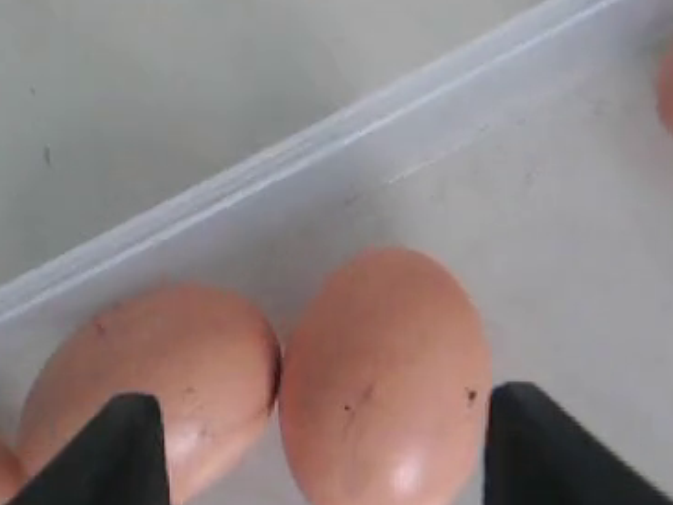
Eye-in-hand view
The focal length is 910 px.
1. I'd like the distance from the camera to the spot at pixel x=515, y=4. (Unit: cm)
22.3
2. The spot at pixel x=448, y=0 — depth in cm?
22.4
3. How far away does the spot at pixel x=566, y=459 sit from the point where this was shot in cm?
9.6
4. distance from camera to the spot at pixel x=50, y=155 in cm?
22.9
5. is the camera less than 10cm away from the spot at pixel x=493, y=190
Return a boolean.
False
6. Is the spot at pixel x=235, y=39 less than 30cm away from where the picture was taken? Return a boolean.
True
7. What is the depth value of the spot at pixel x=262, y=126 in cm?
22.5
